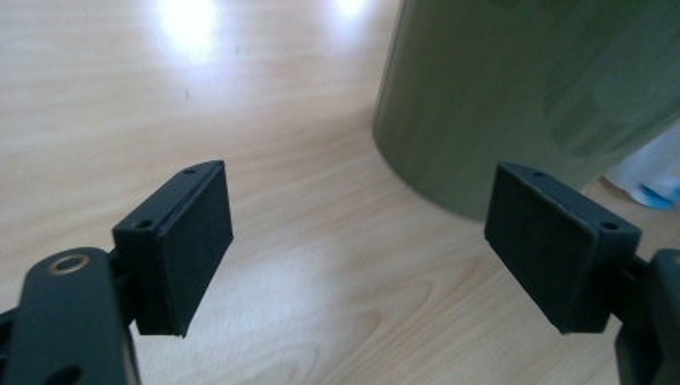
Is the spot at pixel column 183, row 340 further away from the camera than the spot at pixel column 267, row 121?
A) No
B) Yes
A
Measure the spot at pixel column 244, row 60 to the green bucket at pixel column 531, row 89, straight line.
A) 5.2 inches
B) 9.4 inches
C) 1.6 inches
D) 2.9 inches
B
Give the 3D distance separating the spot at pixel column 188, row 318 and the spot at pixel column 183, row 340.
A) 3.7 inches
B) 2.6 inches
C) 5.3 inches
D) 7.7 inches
A
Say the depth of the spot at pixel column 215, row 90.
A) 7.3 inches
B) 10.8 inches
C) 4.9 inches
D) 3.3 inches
B
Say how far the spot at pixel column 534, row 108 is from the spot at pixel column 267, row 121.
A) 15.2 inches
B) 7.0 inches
B
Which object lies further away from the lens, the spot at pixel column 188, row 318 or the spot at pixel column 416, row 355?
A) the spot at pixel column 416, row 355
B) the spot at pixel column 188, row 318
A
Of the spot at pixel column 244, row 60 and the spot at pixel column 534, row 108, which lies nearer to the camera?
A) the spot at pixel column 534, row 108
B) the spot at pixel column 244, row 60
A
